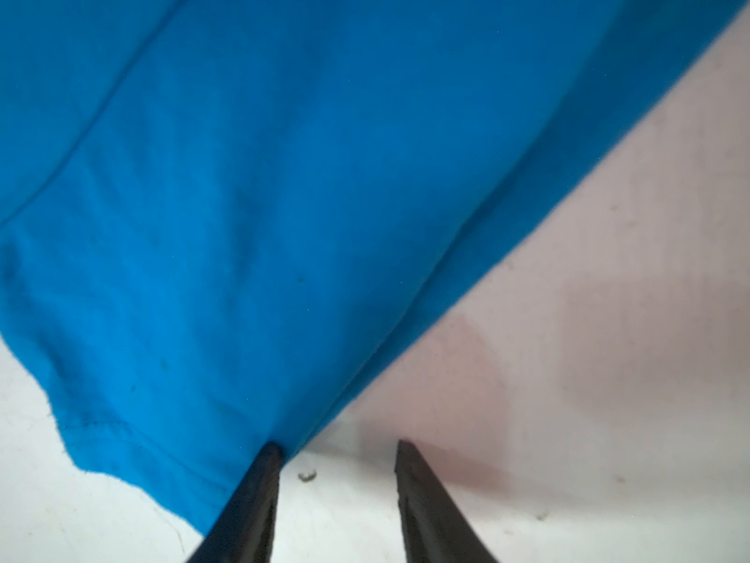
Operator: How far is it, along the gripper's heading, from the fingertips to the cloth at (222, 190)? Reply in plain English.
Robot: Projected onto the approach axis, the distance from the fingertips to the cloth at (222, 190) comes to 1.4 cm.
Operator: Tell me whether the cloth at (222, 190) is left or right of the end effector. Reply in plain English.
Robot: To grasp the cloth at (222, 190), the jaws have to slide left.
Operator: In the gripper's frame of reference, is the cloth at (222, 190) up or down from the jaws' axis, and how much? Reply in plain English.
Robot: The up/down move of the end effector in its own frame that lines it up with the cloth at (222, 190) is 7.2 cm up.
